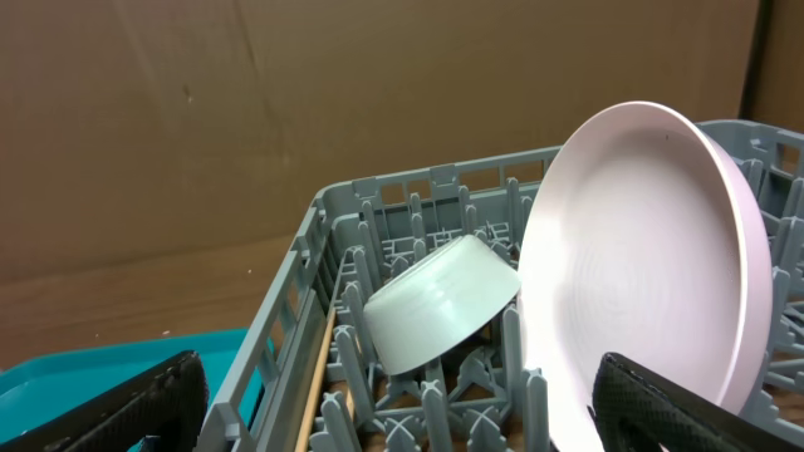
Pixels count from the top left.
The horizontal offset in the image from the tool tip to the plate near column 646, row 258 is 128 mm right.
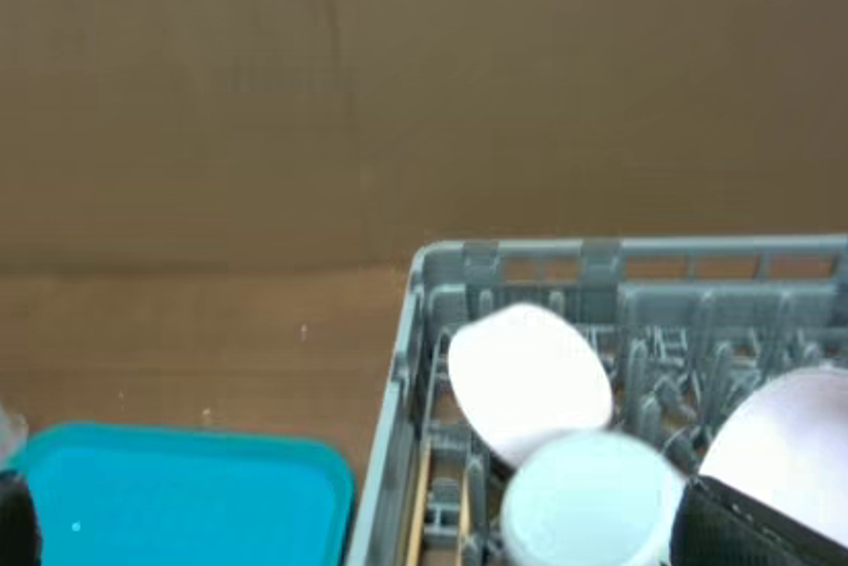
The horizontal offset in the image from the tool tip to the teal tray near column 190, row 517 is 124 mm left.
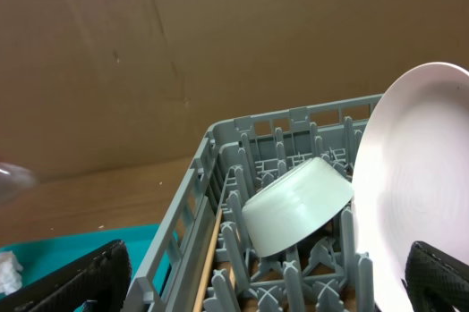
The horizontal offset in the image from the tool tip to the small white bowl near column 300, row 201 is 27 mm right.
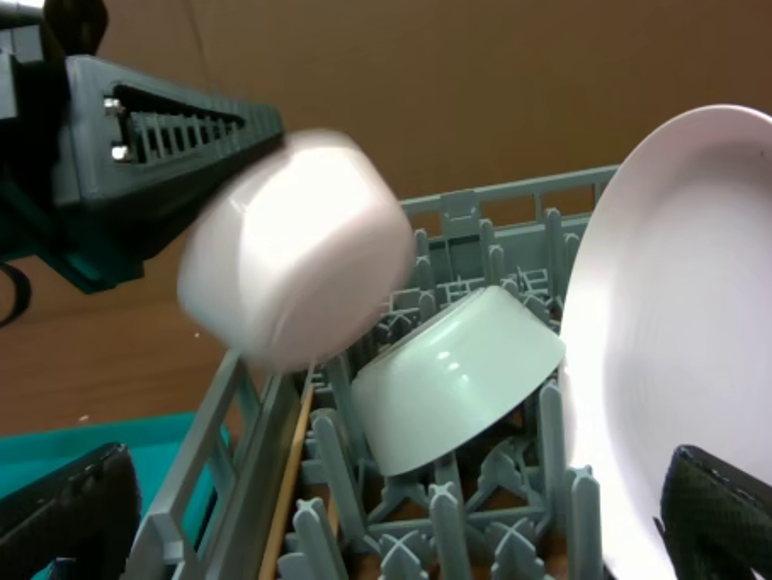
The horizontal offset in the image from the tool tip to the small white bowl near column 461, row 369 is 27 mm right.
